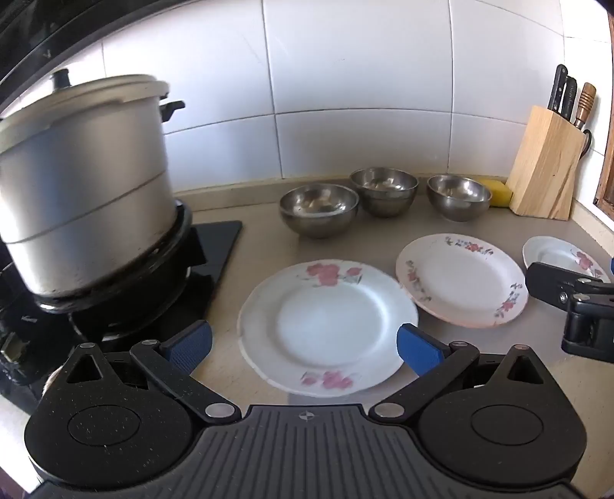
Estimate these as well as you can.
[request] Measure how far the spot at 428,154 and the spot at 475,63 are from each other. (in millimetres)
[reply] About 215 mm.
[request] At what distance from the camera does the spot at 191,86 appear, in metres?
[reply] About 0.409 m.
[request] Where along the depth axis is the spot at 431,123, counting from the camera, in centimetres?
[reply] About 45.2 cm.
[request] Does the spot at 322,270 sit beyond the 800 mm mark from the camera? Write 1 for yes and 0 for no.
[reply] 0
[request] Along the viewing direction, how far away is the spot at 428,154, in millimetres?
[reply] About 488 mm.
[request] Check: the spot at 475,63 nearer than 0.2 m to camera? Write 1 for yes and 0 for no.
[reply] 0
